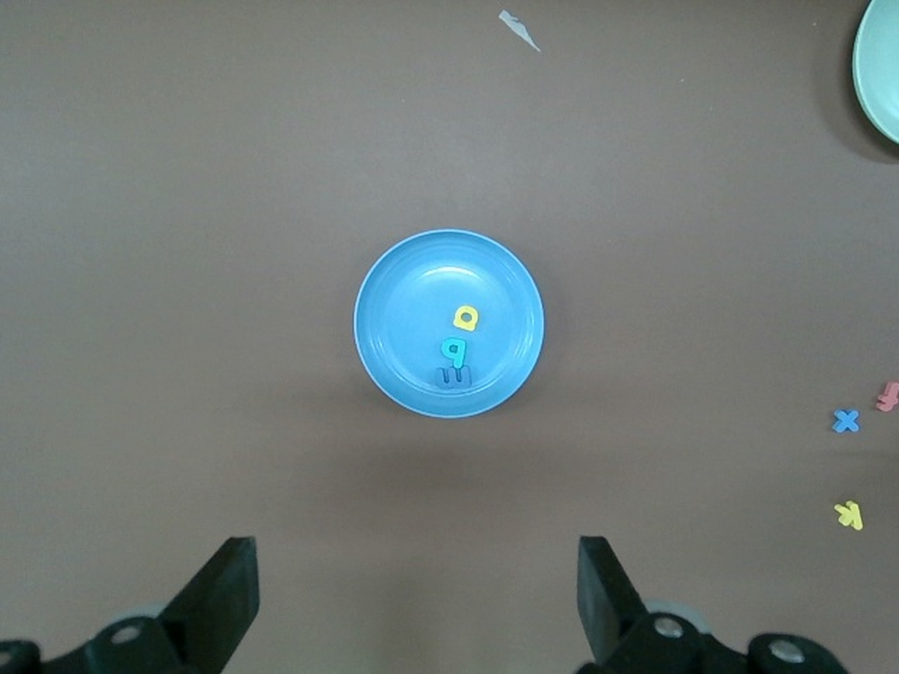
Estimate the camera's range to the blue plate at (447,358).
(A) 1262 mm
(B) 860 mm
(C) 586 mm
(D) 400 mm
(C)
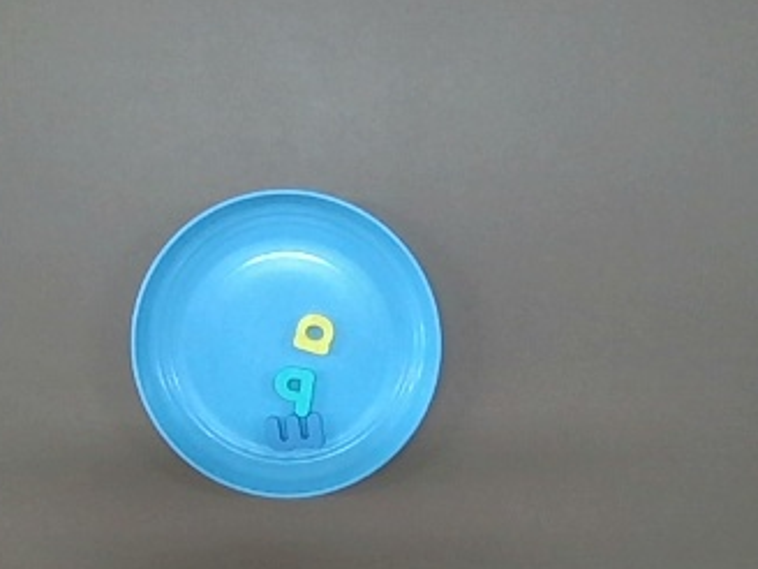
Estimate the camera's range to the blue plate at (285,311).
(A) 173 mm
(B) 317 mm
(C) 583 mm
(C)
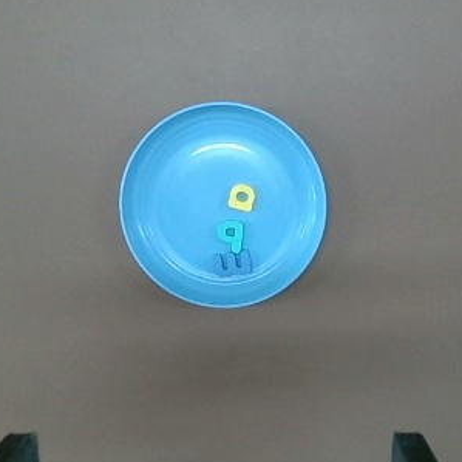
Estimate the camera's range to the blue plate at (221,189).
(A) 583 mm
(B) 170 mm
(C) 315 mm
(A)
